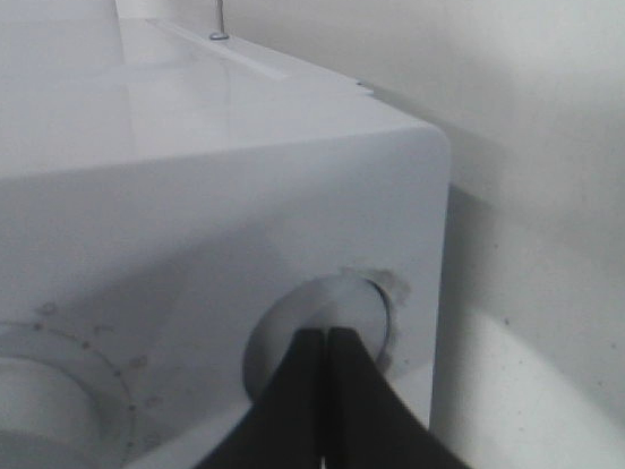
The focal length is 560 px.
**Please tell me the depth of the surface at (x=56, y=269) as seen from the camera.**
9.1 centimeters.

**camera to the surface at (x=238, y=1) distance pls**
29.3 centimeters.

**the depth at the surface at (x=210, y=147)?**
9.7 centimeters.

